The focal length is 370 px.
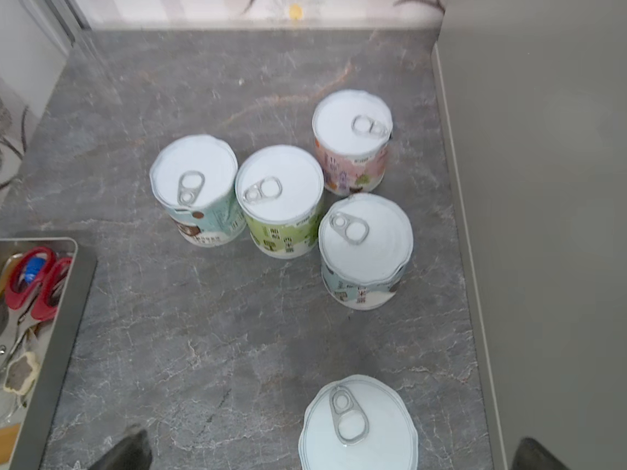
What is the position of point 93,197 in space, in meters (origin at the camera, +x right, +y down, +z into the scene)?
(-0.227, -0.036, 0.389)

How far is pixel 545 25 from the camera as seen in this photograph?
0.700 ft

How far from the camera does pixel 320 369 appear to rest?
30.3 centimetres

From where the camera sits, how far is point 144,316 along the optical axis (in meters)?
0.330

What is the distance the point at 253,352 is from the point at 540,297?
0.219 meters

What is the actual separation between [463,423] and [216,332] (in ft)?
0.703

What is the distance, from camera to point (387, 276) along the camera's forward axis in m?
0.273

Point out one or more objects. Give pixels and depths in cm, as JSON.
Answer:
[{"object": "metal tray", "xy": [63, 352], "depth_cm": 30.8}, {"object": "lone short can", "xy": [358, 447], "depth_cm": 22.2}]

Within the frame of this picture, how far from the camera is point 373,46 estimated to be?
0.478 meters

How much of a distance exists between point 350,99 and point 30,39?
0.430m

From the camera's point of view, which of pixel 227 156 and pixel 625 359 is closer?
pixel 625 359

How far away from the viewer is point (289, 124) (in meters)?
0.424

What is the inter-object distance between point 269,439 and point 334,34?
45.4 centimetres

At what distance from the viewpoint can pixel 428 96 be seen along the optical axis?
436 millimetres

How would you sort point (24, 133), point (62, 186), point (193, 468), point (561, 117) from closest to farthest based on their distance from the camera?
point (561, 117), point (193, 468), point (62, 186), point (24, 133)

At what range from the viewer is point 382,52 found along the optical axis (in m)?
0.472

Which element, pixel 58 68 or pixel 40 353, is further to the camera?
pixel 58 68

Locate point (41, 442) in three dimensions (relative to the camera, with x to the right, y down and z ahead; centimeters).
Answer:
(-20.6, 14.7, 28.3)
